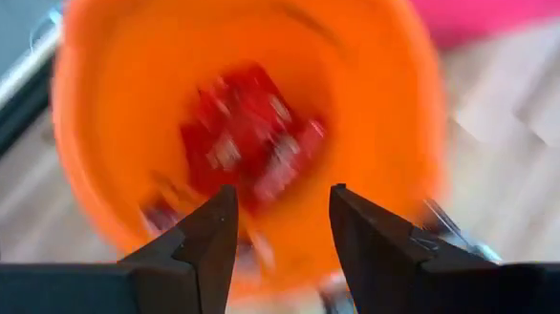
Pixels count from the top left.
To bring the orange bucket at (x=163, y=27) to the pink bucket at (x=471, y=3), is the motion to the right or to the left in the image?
Right.
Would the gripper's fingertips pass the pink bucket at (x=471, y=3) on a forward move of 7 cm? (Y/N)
N.
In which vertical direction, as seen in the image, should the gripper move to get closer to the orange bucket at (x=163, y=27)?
Up.
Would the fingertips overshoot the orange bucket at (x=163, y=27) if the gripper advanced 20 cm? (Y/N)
Y.
